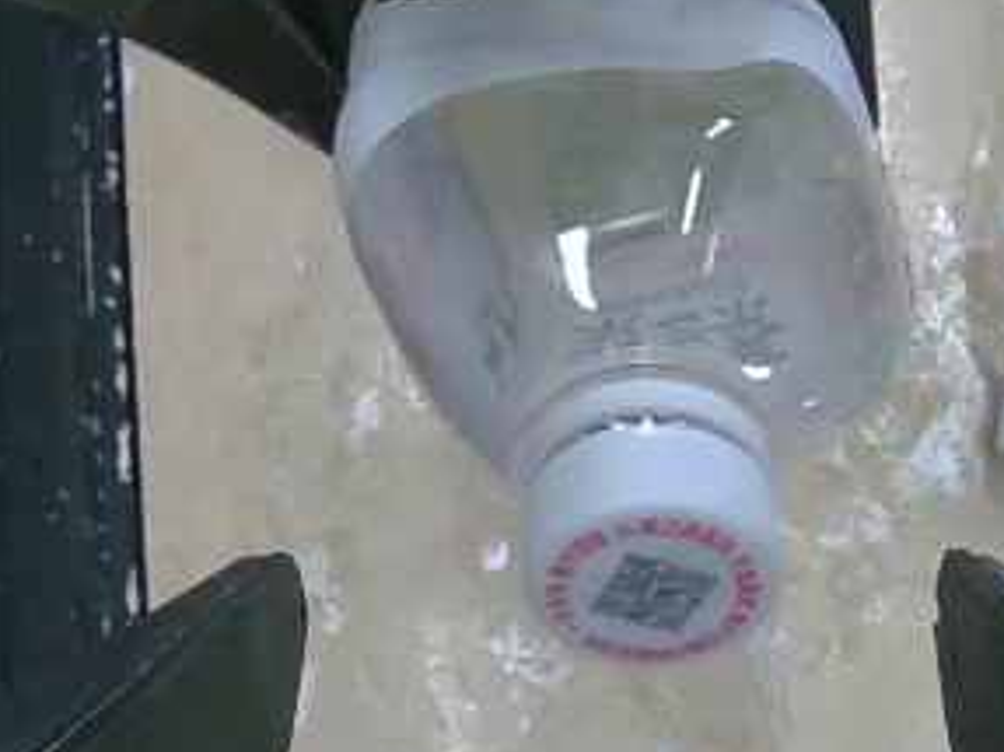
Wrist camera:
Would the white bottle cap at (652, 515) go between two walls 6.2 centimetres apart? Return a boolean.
True
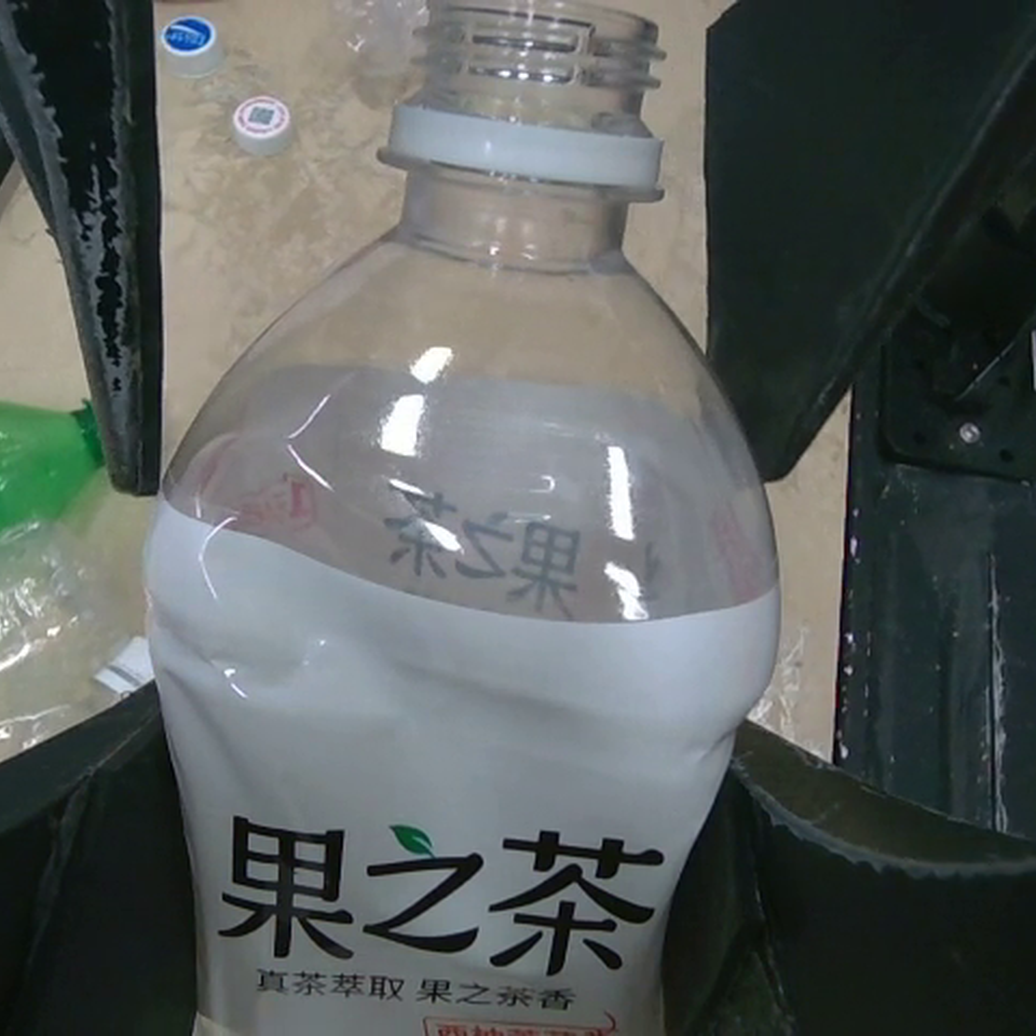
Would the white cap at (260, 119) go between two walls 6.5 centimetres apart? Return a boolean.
True
